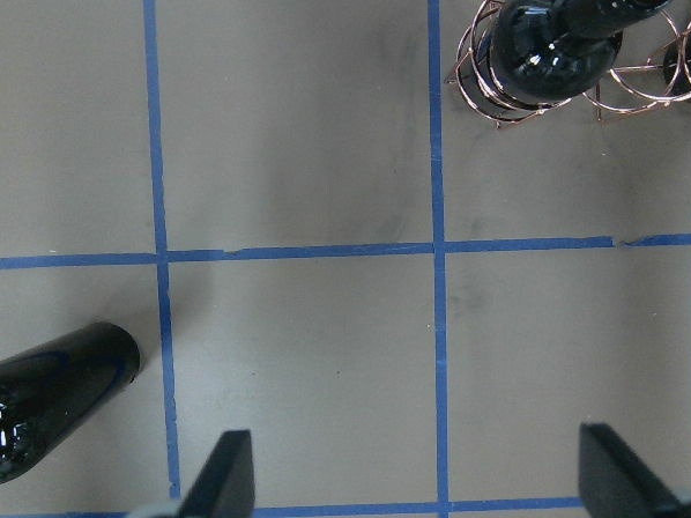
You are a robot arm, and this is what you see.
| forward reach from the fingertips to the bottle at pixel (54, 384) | 19 cm |
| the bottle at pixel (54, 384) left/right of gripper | left |
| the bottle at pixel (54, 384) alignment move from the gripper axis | 22 cm to the left; 6 cm down |
